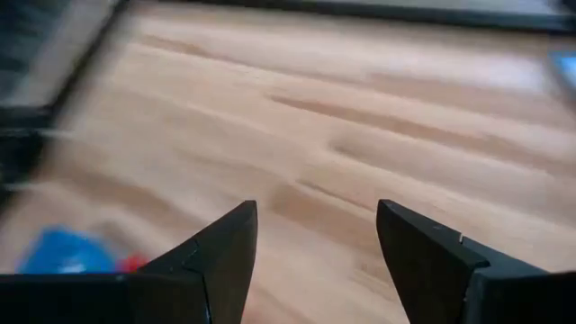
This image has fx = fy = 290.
the point at (262,91) distance from viewpoint: 0.41 meters
lens-to-point at (483,58) distance: 0.32 meters
the point at (13,217) camera range: 0.51 meters
point-to-point distance the point at (13,217)–the point at (247,40): 0.52 meters
the point at (420,25) distance from lens: 0.36 meters
